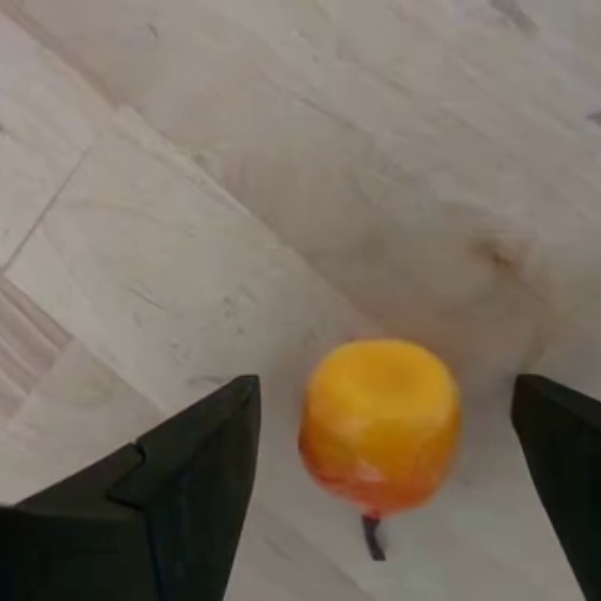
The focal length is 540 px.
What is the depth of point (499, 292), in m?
0.118
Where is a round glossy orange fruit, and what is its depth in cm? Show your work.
Pixel: (378, 434)
Edge pixels: (365, 512), (395, 340)
Apparent size = sqrt((395 - 365)**2 + (512 - 340)**2) = 175 px
Physical size ~ 3.2 cm
Depth = focal length * physical size / apparent size = 540 * 3.2 / 175 = 9.9 cm
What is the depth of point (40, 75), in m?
0.118
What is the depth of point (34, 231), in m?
0.123
